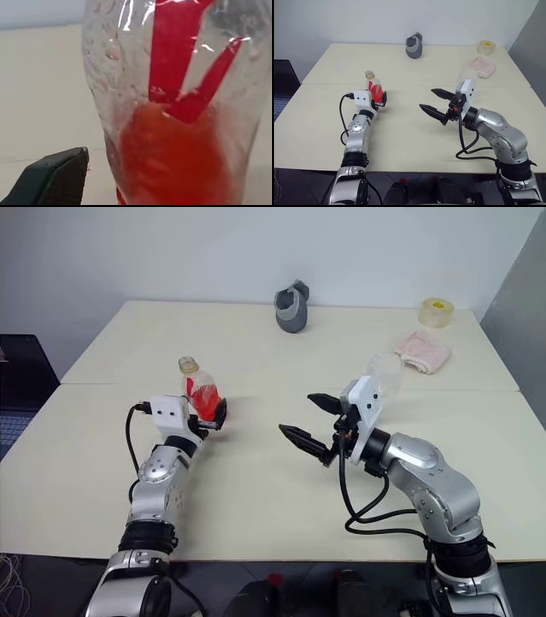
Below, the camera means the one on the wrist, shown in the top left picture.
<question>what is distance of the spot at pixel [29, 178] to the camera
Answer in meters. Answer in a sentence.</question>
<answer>The camera is separated from the spot at pixel [29, 178] by 0.074 meters.</answer>
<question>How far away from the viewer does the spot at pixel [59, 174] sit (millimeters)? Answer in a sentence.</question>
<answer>From the lens, the spot at pixel [59, 174] is about 77 millimeters away.</answer>
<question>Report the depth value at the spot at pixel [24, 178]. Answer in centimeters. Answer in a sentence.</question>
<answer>In camera coordinates, the spot at pixel [24, 178] has a depth of 7.4 centimeters.</answer>
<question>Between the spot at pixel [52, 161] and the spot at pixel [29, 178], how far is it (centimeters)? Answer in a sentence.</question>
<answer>As the crow flies, the spot at pixel [29, 178] to the spot at pixel [52, 161] is 0.9 centimeters.</answer>
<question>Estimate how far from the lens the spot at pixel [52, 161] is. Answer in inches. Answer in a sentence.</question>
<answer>In camera coordinates, the spot at pixel [52, 161] has a depth of 3.2 inches.</answer>
